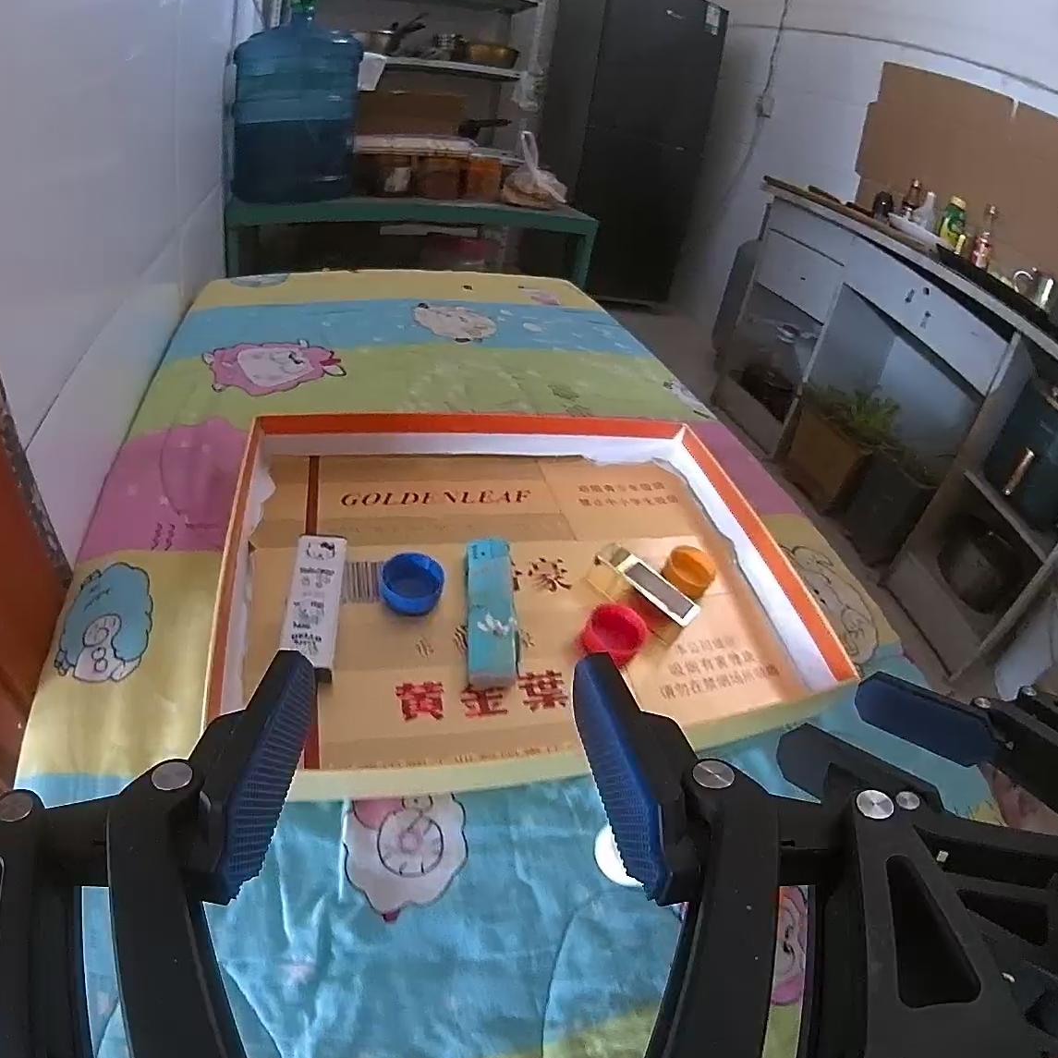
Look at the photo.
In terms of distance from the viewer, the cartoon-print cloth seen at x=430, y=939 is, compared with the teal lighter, closer.
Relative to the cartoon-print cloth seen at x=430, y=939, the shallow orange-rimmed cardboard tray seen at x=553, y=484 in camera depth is farther.
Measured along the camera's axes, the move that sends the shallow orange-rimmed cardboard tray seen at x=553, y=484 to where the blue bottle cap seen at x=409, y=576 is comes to 87 mm left, 50 mm down and 81 mm back.
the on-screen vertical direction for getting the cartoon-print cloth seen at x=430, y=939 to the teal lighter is up
